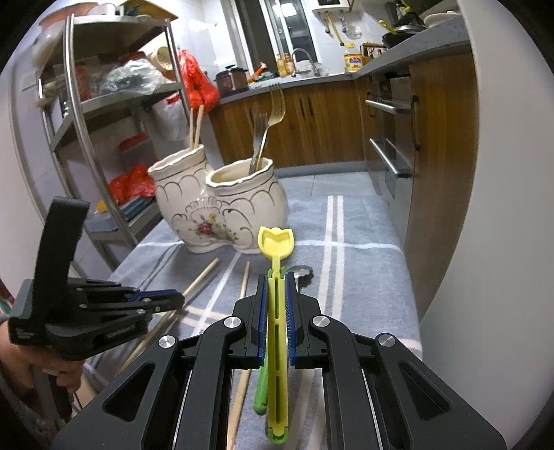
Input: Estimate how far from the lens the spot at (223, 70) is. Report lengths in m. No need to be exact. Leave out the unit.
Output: 1.62
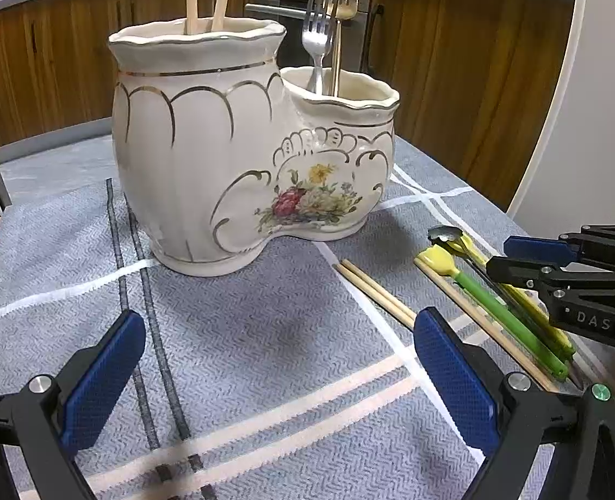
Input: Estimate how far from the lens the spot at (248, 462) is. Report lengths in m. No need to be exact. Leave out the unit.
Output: 0.12
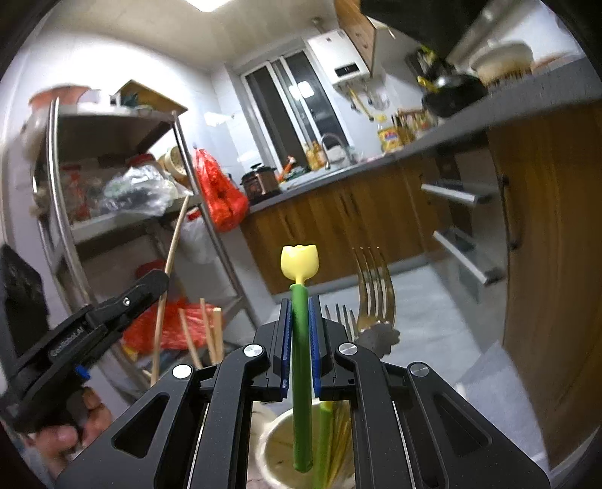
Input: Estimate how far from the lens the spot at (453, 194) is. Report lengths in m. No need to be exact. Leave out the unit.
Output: 0.52
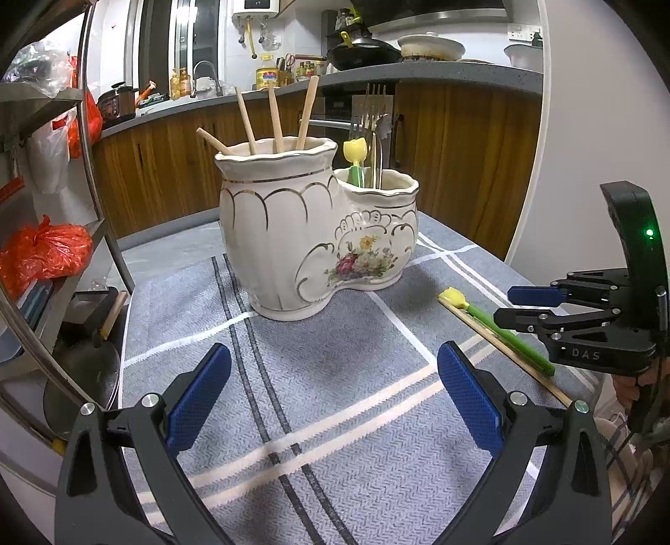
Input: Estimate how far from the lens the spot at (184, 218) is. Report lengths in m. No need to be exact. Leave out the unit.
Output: 1.41
